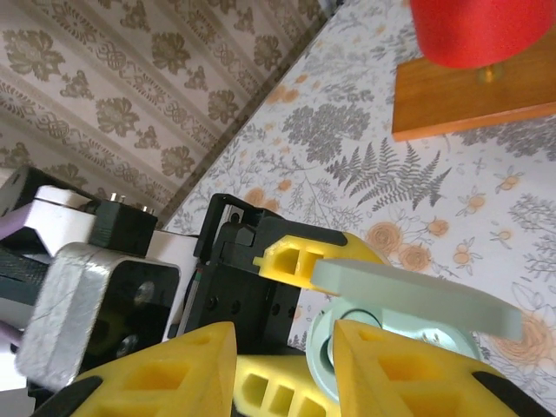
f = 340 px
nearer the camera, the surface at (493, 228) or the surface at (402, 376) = The surface at (402, 376).
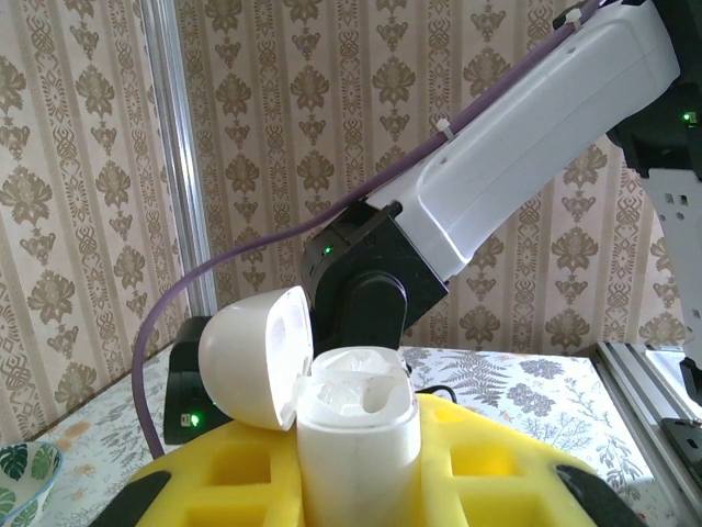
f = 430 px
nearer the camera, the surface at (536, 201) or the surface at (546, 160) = The surface at (546, 160).
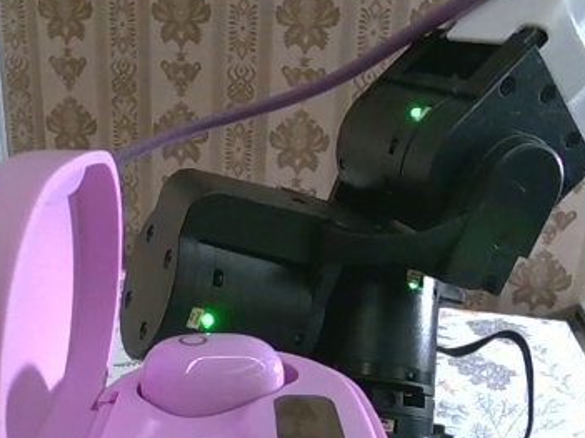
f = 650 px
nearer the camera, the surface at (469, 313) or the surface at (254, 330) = The surface at (254, 330).
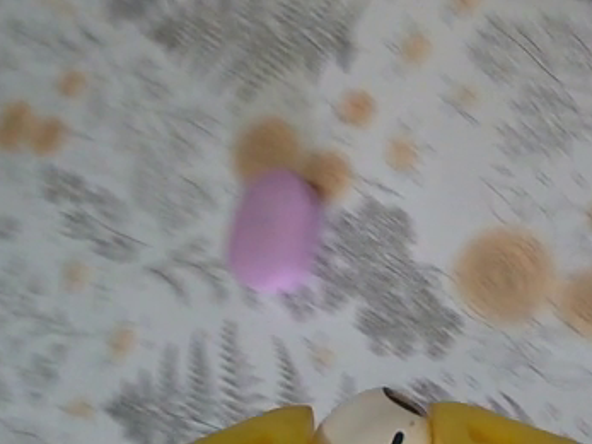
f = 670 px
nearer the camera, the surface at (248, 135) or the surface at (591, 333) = The surface at (591, 333).
